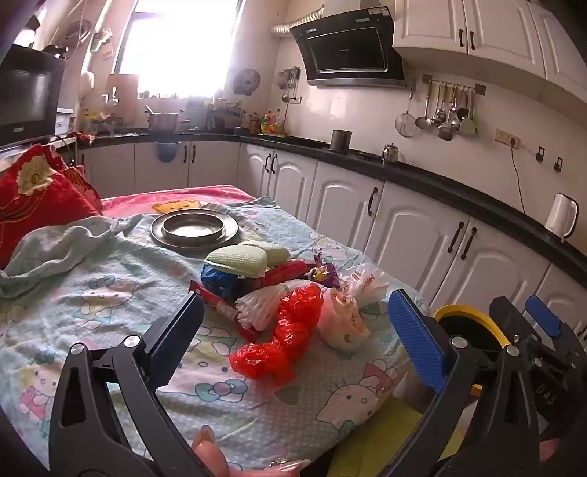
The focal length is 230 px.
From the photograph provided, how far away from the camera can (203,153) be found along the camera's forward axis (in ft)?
4.919

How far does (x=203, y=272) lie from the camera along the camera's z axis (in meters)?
0.306

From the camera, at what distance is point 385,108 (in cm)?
129.3

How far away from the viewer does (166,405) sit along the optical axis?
143 mm

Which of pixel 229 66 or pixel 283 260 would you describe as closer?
pixel 283 260

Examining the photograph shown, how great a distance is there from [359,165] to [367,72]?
88.5 cm

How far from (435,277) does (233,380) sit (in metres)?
0.854

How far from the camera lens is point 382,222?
0.925m

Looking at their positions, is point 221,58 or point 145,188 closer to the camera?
point 145,188

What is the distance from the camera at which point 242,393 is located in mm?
181

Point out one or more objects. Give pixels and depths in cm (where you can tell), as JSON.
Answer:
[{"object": "red snack wrapper", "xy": [219, 306], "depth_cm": 26.0}, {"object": "red plastic bag", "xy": [282, 337], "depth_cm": 21.0}, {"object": "bowl", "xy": [194, 229], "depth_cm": 47.0}, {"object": "red pillow", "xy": [33, 198]}, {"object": "purple wrapper", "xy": [325, 273], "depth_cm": 33.5}, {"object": "cartoon-print cloth", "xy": [91, 300]}]

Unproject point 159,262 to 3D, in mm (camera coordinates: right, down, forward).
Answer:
(-226, 48, 331)

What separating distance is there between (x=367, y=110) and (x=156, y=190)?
1610 millimetres

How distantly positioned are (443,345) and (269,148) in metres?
1.501

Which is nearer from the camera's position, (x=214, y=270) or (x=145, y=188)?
(x=214, y=270)

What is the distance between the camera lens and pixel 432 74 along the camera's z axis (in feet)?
3.177

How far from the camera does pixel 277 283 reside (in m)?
0.309

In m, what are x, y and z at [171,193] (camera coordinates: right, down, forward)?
(-0.413, -0.135, 0.684)
